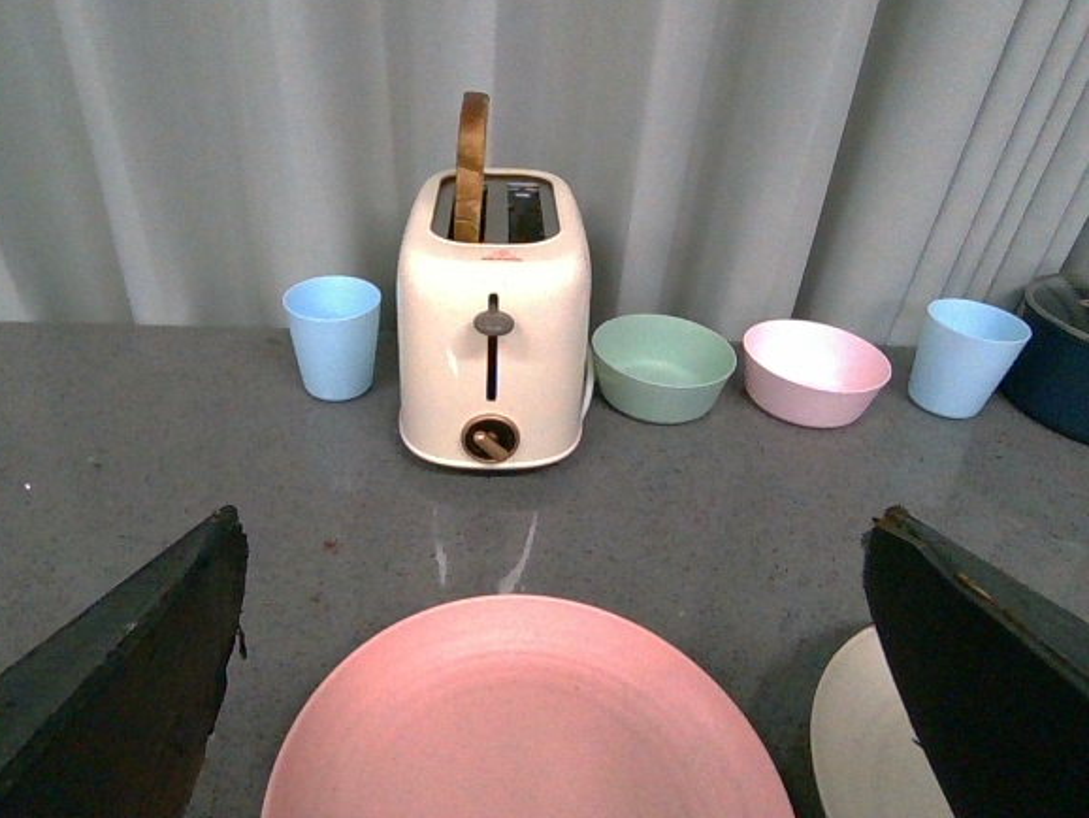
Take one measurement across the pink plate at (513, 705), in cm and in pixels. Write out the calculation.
Real size: about 21.0 cm
Edges: (306, 706), (735, 706)
Apparent size = 735 - 306 = 429 px
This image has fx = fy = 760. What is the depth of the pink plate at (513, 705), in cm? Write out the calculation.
Distance from the camera = focal length * real size / apparent size = 760 * 21.0 / 429 = 37.2 cm
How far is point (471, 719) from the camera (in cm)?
38.9
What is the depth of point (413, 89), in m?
0.637
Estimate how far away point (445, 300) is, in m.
0.471
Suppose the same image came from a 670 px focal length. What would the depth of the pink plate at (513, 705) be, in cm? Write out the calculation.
Distance from the camera = focal length * real size / apparent size = 670 * 21.0 / 429 = 32.8 cm
